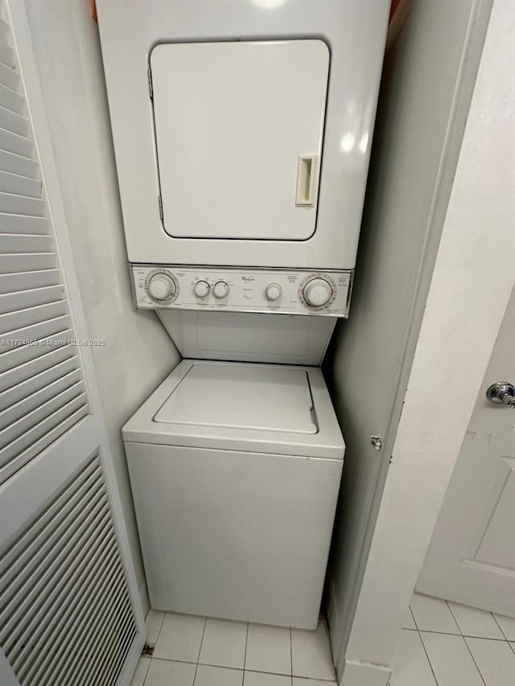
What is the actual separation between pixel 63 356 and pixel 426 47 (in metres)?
1.22

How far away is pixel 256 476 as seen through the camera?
99cm

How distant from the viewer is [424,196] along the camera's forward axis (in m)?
0.69

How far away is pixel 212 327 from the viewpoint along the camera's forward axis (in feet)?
4.44

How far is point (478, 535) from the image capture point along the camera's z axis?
129 cm

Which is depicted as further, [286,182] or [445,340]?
[286,182]

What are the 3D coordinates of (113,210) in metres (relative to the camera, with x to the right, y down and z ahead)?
(-0.50, -0.47, 1.01)

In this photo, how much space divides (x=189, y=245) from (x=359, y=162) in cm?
60

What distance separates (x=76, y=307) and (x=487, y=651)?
2.14 metres

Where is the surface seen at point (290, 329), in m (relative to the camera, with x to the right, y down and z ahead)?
(0.15, -0.06, 1.33)

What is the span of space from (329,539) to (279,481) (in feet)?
1.12

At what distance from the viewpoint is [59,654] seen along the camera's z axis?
739 millimetres

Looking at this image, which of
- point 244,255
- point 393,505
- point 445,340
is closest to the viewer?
point 445,340

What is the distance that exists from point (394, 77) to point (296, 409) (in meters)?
1.18

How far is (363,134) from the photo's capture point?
861 millimetres

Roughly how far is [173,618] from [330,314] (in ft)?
5.17

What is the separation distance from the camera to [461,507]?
1258mm

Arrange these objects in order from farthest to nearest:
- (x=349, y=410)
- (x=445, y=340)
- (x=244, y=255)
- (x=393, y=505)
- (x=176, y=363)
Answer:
(x=176, y=363) > (x=349, y=410) > (x=244, y=255) > (x=393, y=505) > (x=445, y=340)

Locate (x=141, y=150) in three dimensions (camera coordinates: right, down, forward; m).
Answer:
(-0.37, -0.62, 0.93)

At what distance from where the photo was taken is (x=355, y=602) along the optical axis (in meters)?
1.00

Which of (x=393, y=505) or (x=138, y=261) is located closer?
(x=393, y=505)

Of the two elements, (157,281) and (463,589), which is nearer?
(157,281)

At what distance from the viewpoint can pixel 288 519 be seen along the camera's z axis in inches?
41.1
